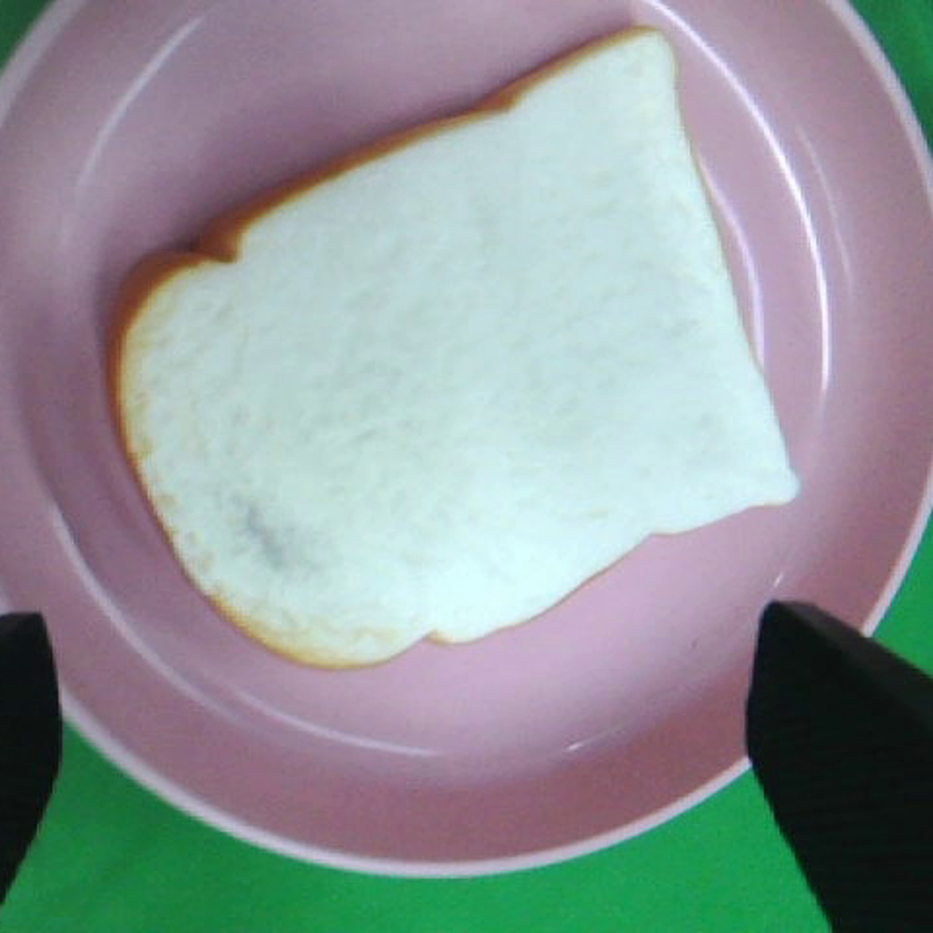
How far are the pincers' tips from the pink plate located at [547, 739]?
11.8 centimeters
